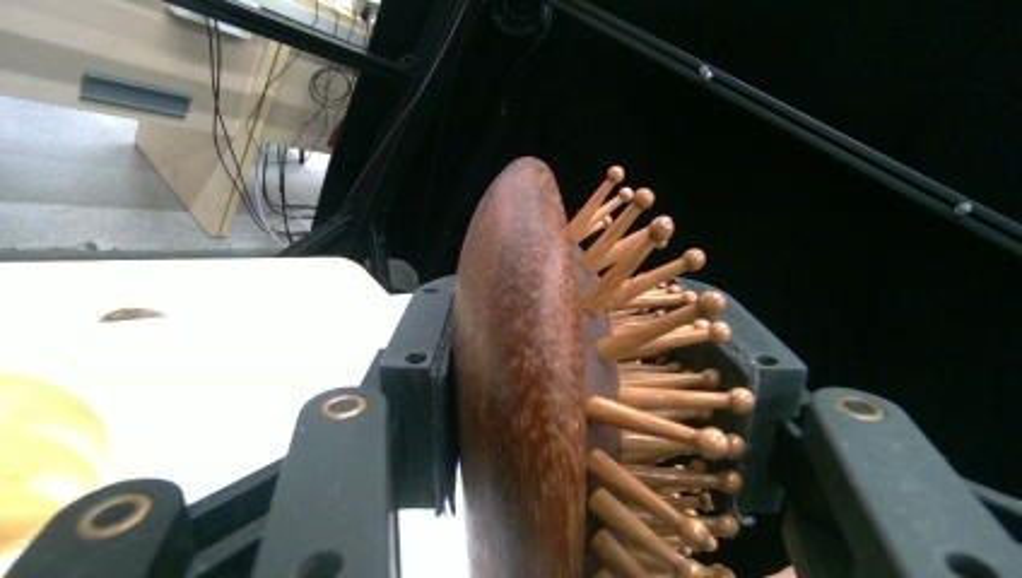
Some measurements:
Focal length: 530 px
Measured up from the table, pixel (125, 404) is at 0.0 centimeters.
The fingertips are 20.8 centimeters off the table.
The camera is 25.1 centimeters above the table.
